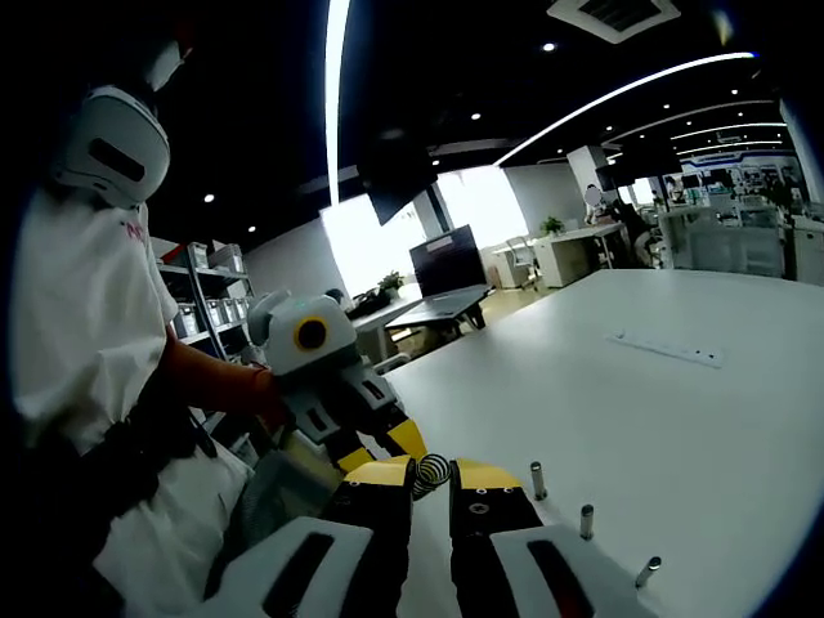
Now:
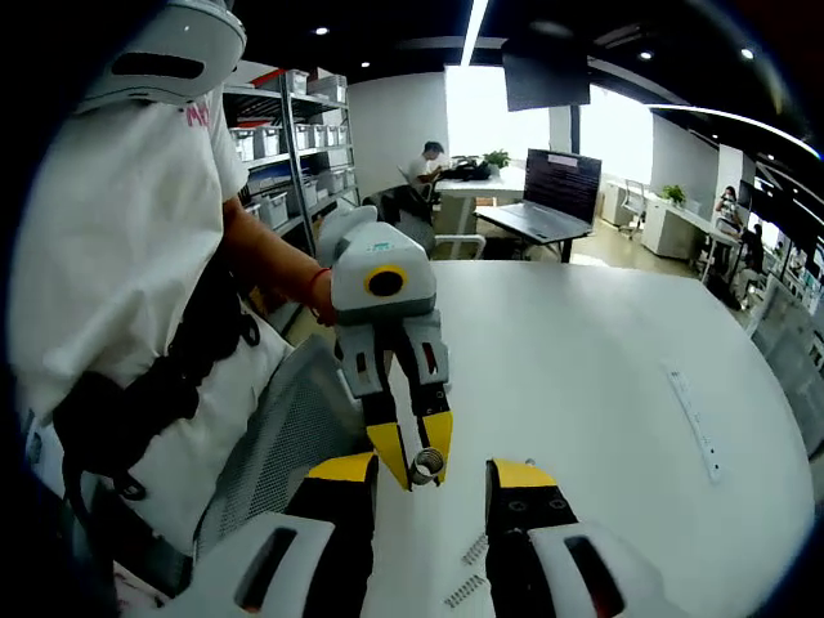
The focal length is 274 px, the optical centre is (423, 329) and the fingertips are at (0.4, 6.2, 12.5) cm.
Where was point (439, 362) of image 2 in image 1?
[383, 390]
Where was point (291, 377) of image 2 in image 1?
[261, 496]
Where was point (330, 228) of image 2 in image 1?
[255, 310]
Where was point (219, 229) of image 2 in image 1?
[163, 335]
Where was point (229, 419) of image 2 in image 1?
[197, 517]
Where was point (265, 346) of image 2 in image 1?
[225, 463]
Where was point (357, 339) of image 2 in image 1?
[303, 399]
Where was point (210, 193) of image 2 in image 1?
[152, 298]
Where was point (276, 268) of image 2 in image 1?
[217, 376]
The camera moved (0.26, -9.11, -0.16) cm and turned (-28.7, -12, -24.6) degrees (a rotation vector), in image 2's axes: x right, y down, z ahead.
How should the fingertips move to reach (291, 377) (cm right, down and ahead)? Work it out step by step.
Match in image 1: (261, 496)
Lens distortion: too large to triangulate
Estimated depth ≈ 31.8 cm
Right of the camera ≈ -16.9 cm
Down from the camera ≈ 6.2 cm
Offset = (right, down, depth) - fingertips = (-16.9, 6.2, 31.8) - (0.4, 6.2, 12.5) = (-17.3, 0.0, 19.3) cm
Would closing now pinch that exact spot? no
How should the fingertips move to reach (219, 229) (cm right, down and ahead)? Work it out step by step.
Match in image 1: (163, 335)
Lens distortion: significant, but it mostly cancels in the depth
Without the rotation = (163, 335) rotated by (28.7, 12, 24.6) degrees = (263, 92)
Shift in y = 92 - 229 = -137 px
Pixels from centre = 92 - 329 = -237 px
Depth = (focal length * move down - pixels from centre * move ahead) / shift = (274 * (-9.11) - (-237) * (-0.16)) / (-137) = (-2496.14 - 37.92) / (-137) = -2534.06 / (-137) = 18.5 cm
Right of the camera ≈ -18.5 cm
Down from the camera ≈ -9.1 cm
Offset = (right, down, depth) - fingertips = (-18.5, -9.1, 18.5) - (0.4, 6.2, 12.5) = (-18.9, -15.3, 6.0) cm
Would closing now pinch that exact spot? no
